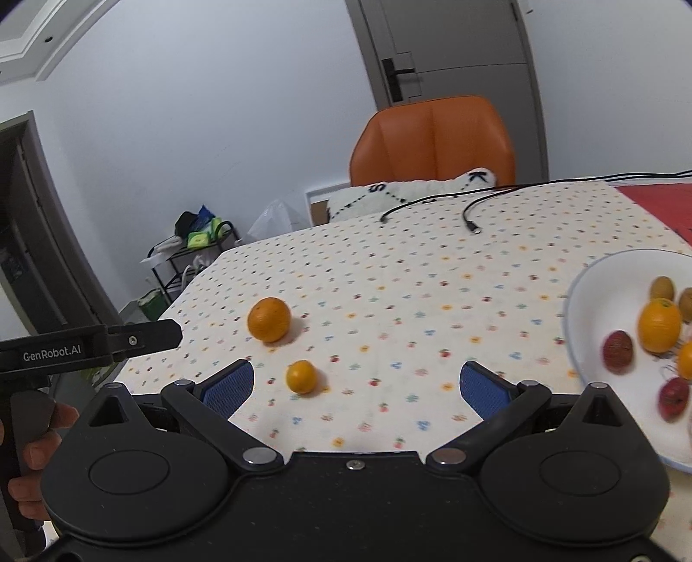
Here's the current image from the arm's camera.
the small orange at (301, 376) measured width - 25 mm
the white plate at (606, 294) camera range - 195 mm
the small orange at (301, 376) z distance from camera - 229 mm
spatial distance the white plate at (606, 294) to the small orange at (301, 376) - 243 mm
